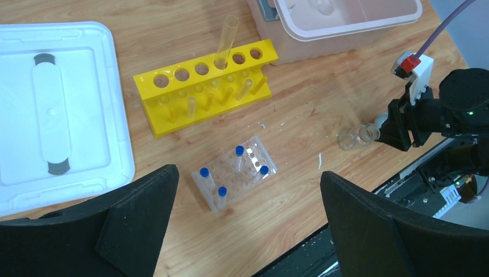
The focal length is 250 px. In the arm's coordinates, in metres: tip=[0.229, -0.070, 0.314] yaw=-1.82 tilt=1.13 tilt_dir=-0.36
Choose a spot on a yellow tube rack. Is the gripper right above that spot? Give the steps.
Yellow tube rack: at (223, 89)
Going straight down, the gripper lands at: (209, 191)
Offset right in the picture ~ 0.013 m
Offset up in the picture ~ 0.180 m
Picture right, in the arm's axes = (cos(yaw), sin(yaw)) = (cos(-1.82), sin(-1.82)) = (-0.247, -0.969)
Picture up, in the arm's axes = (-sin(yaw), cos(yaw)) = (0.969, -0.247)
Move = offset right * picture right + offset up * picture up = 0.013 * (-0.247, -0.969) + 0.180 * (0.969, -0.247) = (0.171, -0.057) m
Goal = tip + move = (0.229, -0.070) + (0.171, -0.057) = (0.400, -0.127) m
Length of the move = sqrt(0.171**2 + (-0.057)**2) = 0.180 m
Lined up (within 0.02 m)? 0.180 >= 0.02, so no
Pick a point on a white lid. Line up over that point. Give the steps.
White lid: at (63, 123)
Going straight down, the gripper lands at: (209, 191)
Offset right in the picture ~ -0.240 m
Offset up in the picture ~ 0.099 m
Picture right, in the arm's axes = (cos(yaw), sin(yaw)) = (cos(-1.82), sin(-1.82)) = (-0.247, -0.969)
Picture up, in the arm's axes = (-sin(yaw), cos(yaw)) = (0.969, -0.247)
Move = offset right * picture right + offset up * picture up = -0.240 * (-0.247, -0.969) + 0.099 * (0.969, -0.247) = (0.155, 0.208) m
Goal = tip + move = (0.229, -0.070) + (0.155, 0.208) = (0.384, 0.138) m
Length of the move = sqrt(0.155**2 + 0.208**2) = 0.259 m
Lined up before moving (within 0.02 m)? 0.259 >= 0.02, so no
